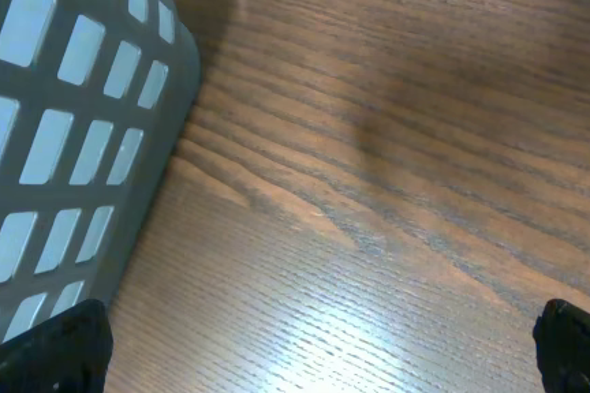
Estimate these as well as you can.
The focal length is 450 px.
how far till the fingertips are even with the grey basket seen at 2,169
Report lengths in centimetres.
4.0
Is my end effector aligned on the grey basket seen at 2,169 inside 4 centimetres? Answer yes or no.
no
